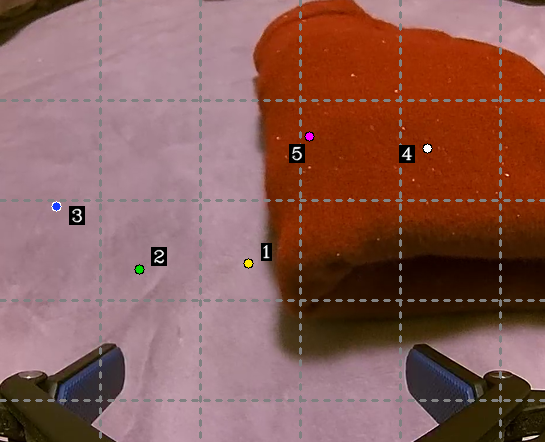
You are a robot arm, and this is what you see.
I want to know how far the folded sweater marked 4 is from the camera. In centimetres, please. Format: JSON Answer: {"answer_cm": 21.9}
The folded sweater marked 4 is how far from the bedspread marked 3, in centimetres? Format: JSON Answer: {"answer_cm": 29.2}
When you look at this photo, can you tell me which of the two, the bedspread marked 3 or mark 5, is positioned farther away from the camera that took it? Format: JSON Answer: {"answer": "bedspread marked 3"}
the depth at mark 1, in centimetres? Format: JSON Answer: {"answer_cm": 29.3}
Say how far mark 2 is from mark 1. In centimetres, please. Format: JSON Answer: {"answer_cm": 7.7}
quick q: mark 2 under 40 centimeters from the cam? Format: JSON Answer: {"answer": true}
